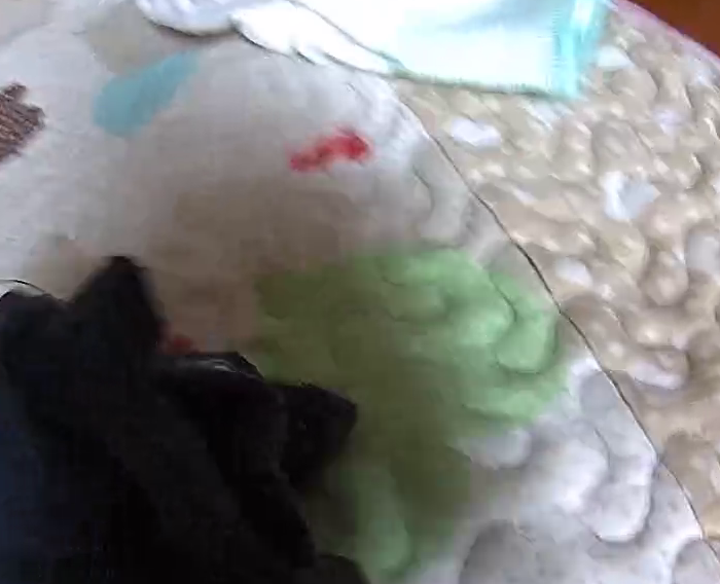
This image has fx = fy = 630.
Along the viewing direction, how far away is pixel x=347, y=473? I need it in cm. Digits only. 13.7
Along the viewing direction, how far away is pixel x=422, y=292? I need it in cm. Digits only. 16.4
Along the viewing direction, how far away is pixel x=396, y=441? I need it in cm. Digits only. 14.0
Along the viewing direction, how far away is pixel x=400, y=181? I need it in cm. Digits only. 18.6
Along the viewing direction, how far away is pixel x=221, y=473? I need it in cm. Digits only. 10.3
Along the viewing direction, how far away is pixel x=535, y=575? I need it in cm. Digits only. 11.6
